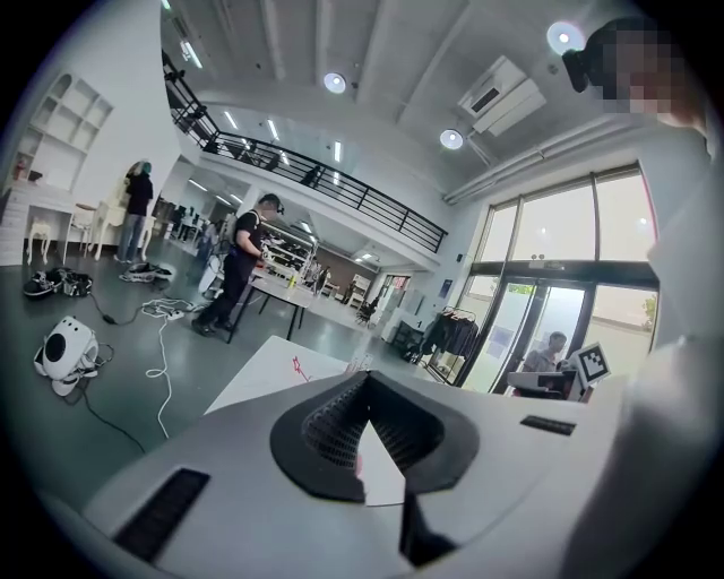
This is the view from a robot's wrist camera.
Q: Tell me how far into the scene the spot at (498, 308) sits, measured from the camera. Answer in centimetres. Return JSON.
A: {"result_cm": 261.3}
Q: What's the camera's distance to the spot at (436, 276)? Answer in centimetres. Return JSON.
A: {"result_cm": 432.6}
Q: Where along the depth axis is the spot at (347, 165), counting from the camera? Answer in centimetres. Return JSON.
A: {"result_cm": 564.6}
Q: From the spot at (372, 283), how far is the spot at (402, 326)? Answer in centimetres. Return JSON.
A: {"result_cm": 263.7}
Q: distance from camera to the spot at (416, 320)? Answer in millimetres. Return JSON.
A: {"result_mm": 4146}
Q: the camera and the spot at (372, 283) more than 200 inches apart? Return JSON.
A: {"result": true}
